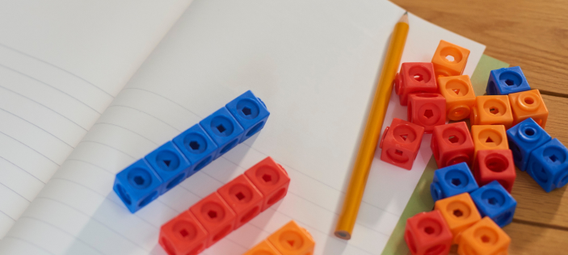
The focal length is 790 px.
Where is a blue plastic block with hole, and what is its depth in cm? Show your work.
Pixel: (525, 140)
Edges: (515, 165), (534, 121)
Apparent size = sqrt((534 - 515)**2 + (165 - 121)**2) = 48 px
Physical size ~ 2.7 cm
Distance from the camera = focal length * physical size / apparent size = 790 * 2.7 / 48 = 44.4 cm
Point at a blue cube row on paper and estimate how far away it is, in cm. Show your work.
Pixel: (191, 152)
Edges: (119, 197), (263, 103)
Apparent size = sqrt((263 - 119)**2 + (197 - 103)**2) = 172 px
Physical size ~ 9.3 cm
Distance from the camera = focal length * physical size / apparent size = 790 * 9.3 / 172 = 42.7 cm
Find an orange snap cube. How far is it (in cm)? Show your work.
Pixel: (458, 212)
Edges: (443, 198), (472, 224)
Apparent size = sqrt((472 - 443)**2 + (224 - 198)**2) = 39 px
Physical size ~ 2.0 cm
Distance from the camera = focal length * physical size / apparent size = 790 * 2.0 / 39 = 40.5 cm
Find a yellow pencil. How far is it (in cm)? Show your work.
Pixel: (372, 131)
Edges: (342, 237), (406, 13)
Apparent size = sqrt((406 - 342)**2 + (237 - 13)**2) = 233 px
Physical size ~ 13.4 cm
Distance from the camera = focal length * physical size / apparent size = 790 * 13.4 / 233 = 45.4 cm
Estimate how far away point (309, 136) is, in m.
0.459
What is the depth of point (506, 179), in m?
0.432
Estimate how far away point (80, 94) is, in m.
0.455
